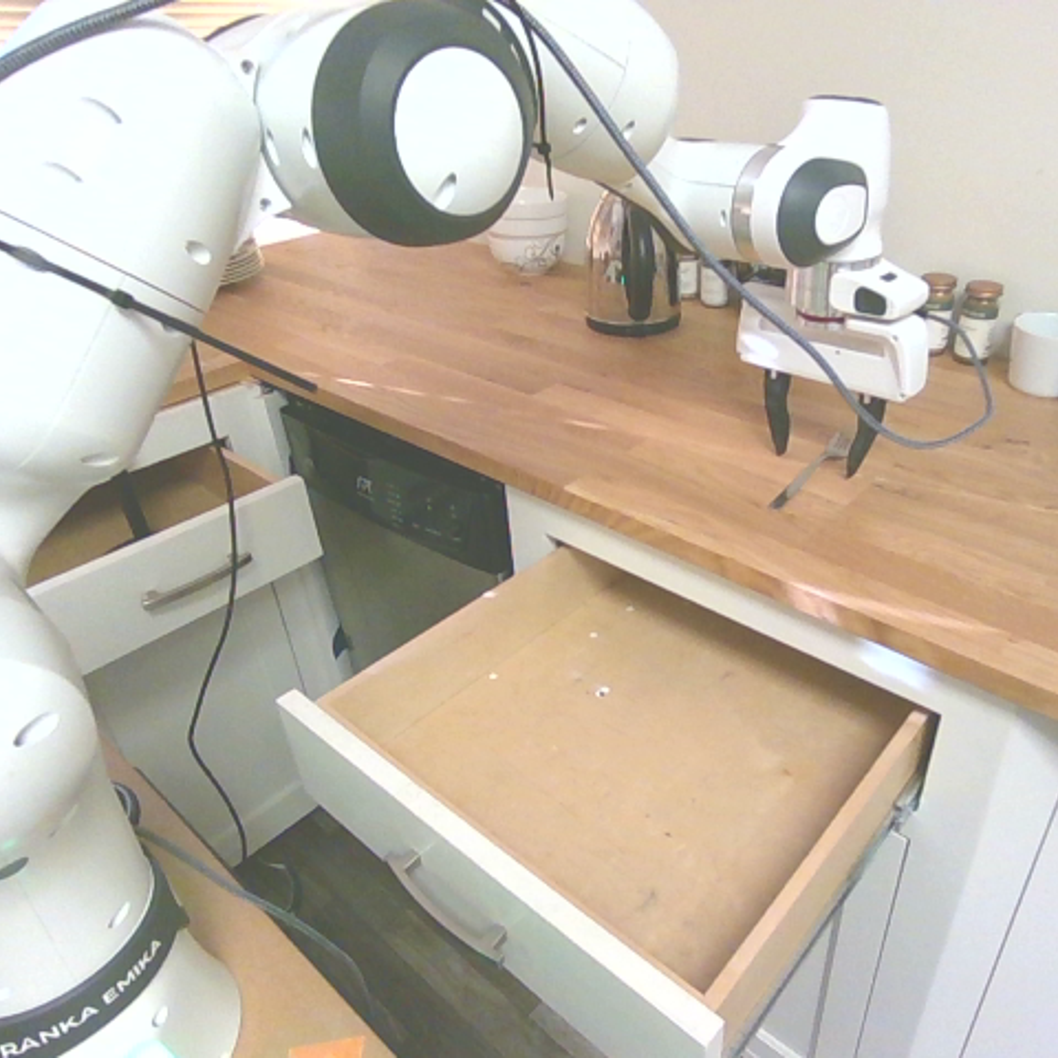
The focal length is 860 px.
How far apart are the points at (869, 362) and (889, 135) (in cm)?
19.2
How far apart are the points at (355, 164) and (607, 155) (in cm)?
20.4
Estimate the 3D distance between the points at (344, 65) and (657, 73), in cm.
21.8
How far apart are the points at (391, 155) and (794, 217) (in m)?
0.392
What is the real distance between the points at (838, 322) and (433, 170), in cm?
51.3
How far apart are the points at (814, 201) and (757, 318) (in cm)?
20.6
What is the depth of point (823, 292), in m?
0.776
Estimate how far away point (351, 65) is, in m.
0.352
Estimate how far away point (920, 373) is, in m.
0.783
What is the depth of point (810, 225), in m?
0.674
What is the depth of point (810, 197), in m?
0.665
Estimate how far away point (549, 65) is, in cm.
46.1
